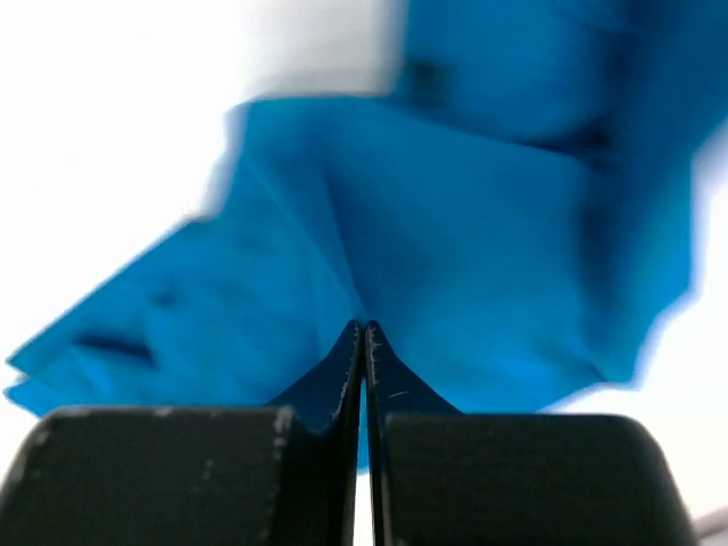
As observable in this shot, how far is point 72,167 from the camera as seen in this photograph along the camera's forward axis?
0.165 m

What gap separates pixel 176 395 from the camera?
0.206 metres

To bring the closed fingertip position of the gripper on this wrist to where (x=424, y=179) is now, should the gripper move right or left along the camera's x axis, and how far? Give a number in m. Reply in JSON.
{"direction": "right", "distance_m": 0.025}

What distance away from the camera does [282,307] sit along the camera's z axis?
201 mm

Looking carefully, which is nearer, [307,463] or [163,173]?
[307,463]

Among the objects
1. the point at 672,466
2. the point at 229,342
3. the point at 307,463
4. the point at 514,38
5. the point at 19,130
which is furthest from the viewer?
the point at 672,466

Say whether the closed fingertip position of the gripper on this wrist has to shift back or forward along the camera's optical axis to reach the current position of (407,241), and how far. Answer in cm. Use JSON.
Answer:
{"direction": "forward", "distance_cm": 5.1}

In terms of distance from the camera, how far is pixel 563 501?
0.101 ft

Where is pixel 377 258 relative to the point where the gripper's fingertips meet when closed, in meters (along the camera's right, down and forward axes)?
(0.005, -0.025, 0.053)

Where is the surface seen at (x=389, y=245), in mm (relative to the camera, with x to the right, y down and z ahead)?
(9, -14, 200)

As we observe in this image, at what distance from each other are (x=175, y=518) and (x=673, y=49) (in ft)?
0.769

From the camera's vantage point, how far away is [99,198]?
0.172 metres

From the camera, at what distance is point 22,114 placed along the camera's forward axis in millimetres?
155

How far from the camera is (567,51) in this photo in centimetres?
18.7

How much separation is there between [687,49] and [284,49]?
164 millimetres

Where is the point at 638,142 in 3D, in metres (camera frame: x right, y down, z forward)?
(0.120, -0.060, 0.196)

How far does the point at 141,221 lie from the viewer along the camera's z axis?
0.590 ft

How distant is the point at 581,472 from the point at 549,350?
0.224 meters

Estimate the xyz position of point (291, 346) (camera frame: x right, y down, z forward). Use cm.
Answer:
(-3.6, 3.3, 20.8)

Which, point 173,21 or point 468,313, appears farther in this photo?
point 468,313

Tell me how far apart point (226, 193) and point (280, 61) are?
0.184 ft

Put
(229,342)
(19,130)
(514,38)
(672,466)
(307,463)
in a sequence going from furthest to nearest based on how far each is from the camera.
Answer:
1. (672,466)
2. (229,342)
3. (514,38)
4. (19,130)
5. (307,463)

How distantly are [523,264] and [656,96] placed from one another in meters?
0.091

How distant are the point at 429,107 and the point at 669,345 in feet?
0.852

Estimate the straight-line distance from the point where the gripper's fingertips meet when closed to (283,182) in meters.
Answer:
0.071

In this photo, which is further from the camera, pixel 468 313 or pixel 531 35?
pixel 468 313

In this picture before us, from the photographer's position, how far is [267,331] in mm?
204
